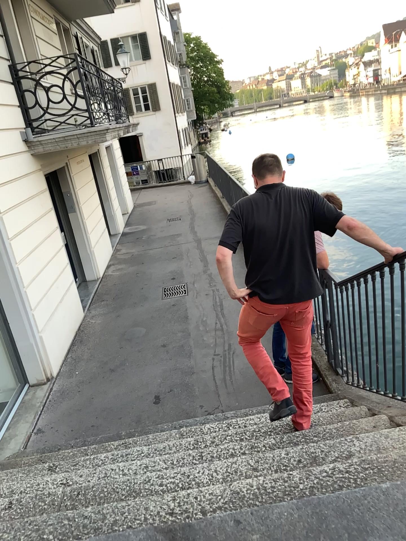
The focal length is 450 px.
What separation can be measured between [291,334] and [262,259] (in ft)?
1.76

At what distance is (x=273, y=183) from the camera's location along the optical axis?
249 cm

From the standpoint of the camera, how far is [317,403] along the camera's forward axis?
3.34m

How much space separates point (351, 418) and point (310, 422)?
0.26 m

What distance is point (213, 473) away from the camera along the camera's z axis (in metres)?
2.21

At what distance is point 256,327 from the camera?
274 centimetres

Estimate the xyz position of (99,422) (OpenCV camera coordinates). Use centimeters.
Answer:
(-95, 140, 413)

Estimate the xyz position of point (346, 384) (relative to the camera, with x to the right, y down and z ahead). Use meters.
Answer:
(1.13, 0.91, 3.56)

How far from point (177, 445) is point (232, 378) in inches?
69.0

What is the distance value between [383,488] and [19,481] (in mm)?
2072

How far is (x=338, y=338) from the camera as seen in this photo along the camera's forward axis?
12.5 feet

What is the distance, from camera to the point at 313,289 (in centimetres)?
258

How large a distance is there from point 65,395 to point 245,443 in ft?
9.04

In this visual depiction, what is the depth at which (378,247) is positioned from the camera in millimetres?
2344

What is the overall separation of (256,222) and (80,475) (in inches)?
68.3

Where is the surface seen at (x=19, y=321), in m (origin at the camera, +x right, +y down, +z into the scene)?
(-1.95, 0.55, 4.78)

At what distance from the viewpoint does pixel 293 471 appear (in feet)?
6.61

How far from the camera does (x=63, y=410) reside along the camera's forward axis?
14.7 ft
